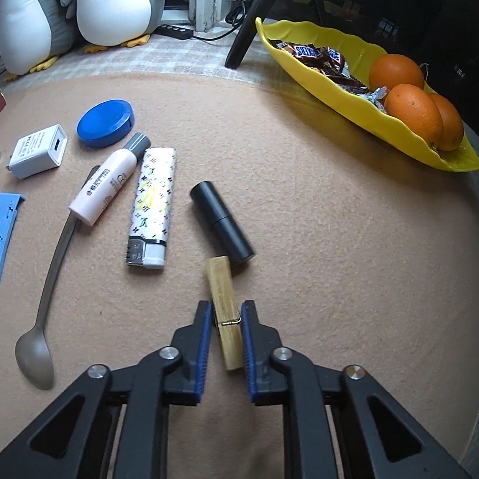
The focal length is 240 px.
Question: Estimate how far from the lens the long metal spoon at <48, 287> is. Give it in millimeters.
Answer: 123 mm, roughly.

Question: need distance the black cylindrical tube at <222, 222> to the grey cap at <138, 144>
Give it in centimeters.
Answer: About 8 cm.

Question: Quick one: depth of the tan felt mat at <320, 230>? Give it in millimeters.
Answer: The tan felt mat at <320, 230> sits about 151 mm away.

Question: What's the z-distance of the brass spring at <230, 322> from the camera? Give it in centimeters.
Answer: Its depth is about 12 cm.

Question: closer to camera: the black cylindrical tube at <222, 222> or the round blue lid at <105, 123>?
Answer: I'd say the black cylindrical tube.

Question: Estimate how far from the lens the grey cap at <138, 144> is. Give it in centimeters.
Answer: Approximately 15 cm.

